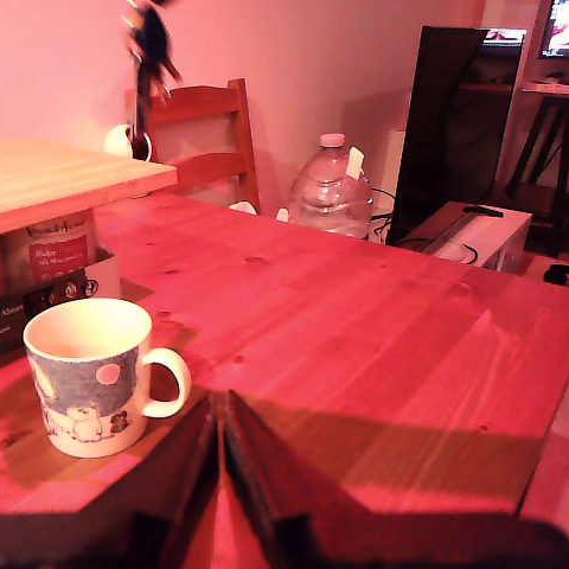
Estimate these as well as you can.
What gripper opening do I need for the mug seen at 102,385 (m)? 0.094 metres.
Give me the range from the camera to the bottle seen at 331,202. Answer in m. 1.050 metres.
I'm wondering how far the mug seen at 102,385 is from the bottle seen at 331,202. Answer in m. 0.814 metres.
